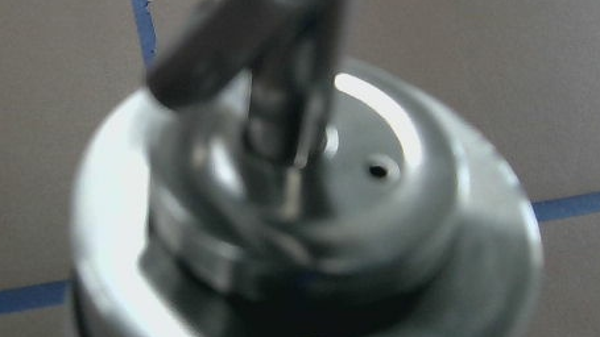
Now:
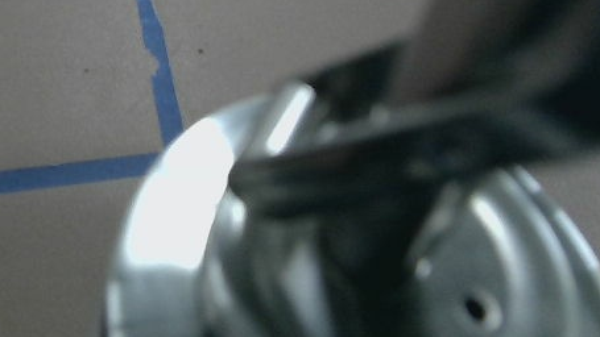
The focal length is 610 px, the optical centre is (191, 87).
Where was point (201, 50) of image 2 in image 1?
hidden
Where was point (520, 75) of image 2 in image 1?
moved
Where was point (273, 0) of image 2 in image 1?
hidden
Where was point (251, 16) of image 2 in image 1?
hidden
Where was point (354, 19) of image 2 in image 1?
hidden
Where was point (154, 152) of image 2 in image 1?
hidden
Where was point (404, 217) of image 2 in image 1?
on the gripper
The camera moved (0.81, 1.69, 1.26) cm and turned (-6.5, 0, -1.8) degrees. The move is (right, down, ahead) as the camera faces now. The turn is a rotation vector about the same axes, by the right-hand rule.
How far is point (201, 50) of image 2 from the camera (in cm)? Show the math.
Same point in image 1: hidden, so can't triangulate
Depth by eye ≈ 29.5 cm
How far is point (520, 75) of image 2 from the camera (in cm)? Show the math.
Same point in image 1: it moved, so can't triangulate
Depth by eye ≈ 10.0 cm
